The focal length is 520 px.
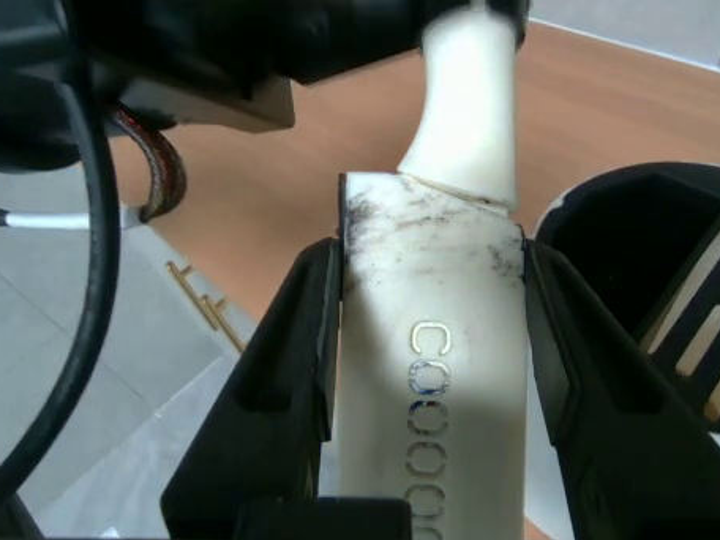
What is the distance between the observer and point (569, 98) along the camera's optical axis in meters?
0.633

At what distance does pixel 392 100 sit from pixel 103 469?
1.224 meters

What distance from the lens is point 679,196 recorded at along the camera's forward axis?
0.811 feet

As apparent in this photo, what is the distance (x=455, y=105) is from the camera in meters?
0.143

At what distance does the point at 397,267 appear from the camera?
0.453 ft

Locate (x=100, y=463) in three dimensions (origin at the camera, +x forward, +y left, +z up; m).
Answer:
(1.352, 0.661, -0.494)

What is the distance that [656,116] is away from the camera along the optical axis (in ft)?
1.902

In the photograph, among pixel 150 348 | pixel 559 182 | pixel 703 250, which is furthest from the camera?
pixel 150 348

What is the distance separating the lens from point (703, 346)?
194 mm

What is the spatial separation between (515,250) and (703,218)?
0.163 m

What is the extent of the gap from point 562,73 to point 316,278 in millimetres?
660

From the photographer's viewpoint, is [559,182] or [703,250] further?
[559,182]

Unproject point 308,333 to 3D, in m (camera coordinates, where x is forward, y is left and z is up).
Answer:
(0.107, 0.010, -0.013)

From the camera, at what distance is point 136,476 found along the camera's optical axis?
1.322 m

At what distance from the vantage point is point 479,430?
0.425 feet

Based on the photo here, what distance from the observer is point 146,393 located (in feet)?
4.258

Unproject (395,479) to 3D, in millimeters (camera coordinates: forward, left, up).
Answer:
(131, -9, -53)

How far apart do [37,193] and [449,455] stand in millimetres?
959

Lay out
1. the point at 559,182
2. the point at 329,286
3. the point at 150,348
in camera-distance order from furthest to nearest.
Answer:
the point at 150,348
the point at 559,182
the point at 329,286

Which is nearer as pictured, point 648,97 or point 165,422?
point 648,97

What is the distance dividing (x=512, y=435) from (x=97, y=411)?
1.314 meters

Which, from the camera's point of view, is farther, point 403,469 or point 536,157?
point 536,157

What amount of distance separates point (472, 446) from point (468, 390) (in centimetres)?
1.4
